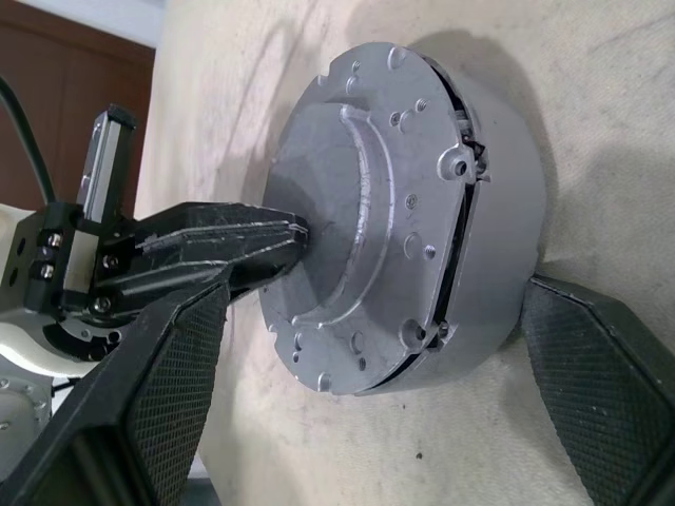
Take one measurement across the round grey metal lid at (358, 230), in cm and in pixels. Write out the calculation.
True size: about 8.9 cm
Opposite edges: (317, 389), (405, 49)
Size in pixels = sqrt((405 - 317)^2 + (389 - 49)^2) = 351 px
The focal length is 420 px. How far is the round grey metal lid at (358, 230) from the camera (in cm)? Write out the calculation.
Depth = focal length * true size / size in pixels = 420 * 8.9 / 351 = 10.6 cm
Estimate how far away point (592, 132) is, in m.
0.09
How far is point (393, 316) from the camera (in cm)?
9.3
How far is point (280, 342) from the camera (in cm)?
13.7
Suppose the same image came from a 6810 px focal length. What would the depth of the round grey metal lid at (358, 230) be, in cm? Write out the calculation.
Depth = focal length * true size / size in pixels = 6810 * 8.9 / 351 = 172.7 cm
